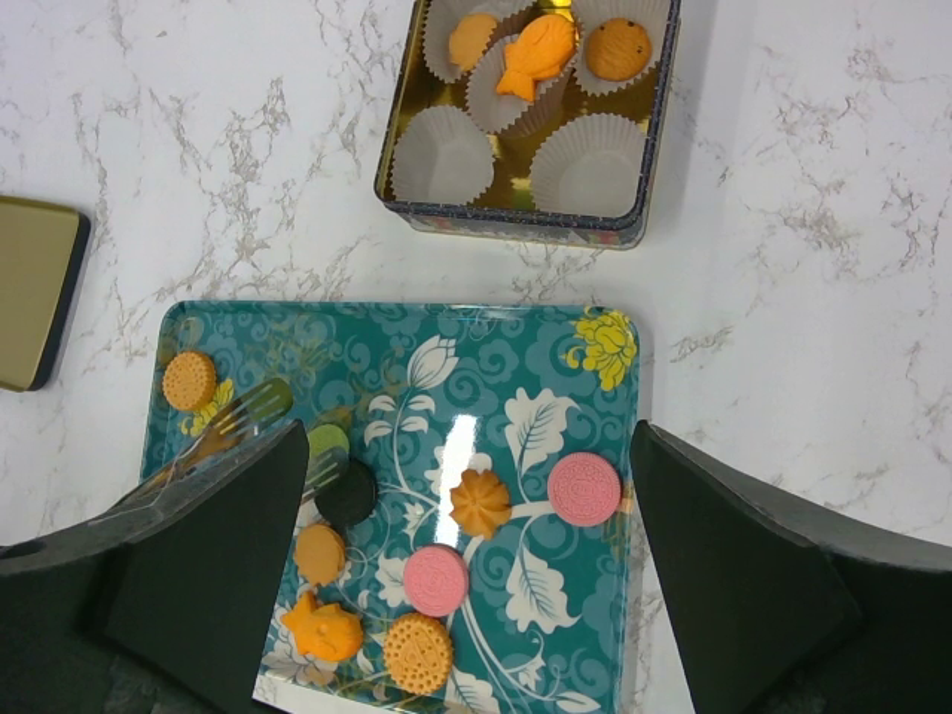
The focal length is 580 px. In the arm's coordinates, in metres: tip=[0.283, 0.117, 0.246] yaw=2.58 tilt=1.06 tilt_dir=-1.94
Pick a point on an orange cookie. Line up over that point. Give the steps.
Orange cookie: pixel (418, 647)
Where the gripper would land: (589, 448)
Offset right in the image ≈ -0.112 m
Offset up in the image ≈ -0.126 m
Image right, in the arm's axes = (cos(yaw), sin(yaw)) = (cos(2.58), sin(2.58)) = (-0.846, 0.533)
Image up, in the arm's axes = (-sin(yaw), cos(yaw)) = (-0.533, -0.846)
Move = offset right * image right + offset up * image up = -0.112 * (-0.846, 0.533) + (-0.126) * (-0.533, -0.846) = (0.162, 0.047) m
Target = tip + move = (0.283, 0.117) + (0.162, 0.047) = (0.445, 0.164) m
Length of the move = sqrt(0.162^2 + 0.047^2) = 0.169 m
Lined up to begin with (within 0.02 m)? 0.169 >= 0.02, so no
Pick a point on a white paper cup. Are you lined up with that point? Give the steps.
White paper cup: pixel (441, 155)
Where the gripper would land: (589, 448)
Offset right in the image ≈ -0.096 m
Offset up in the image ≈ 0.208 m
Image right, in the arm's axes = (cos(yaw), sin(yaw)) = (cos(2.58), sin(2.58)) = (-0.846, 0.533)
Image up, in the arm's axes = (-sin(yaw), cos(yaw)) = (-0.533, -0.846)
Move = offset right * image right + offset up * image up = -0.096 * (-0.846, 0.533) + 0.208 * (-0.533, -0.846) = (-0.030, -0.227) m
Target = tip + move = (0.283, 0.117) + (-0.030, -0.227) = (0.253, -0.110) m
Length of the move = sqrt((-0.030)^2 + (-0.227)^2) = 0.229 m
Lined up (within 0.02 m)? 0.229 >= 0.02, so no
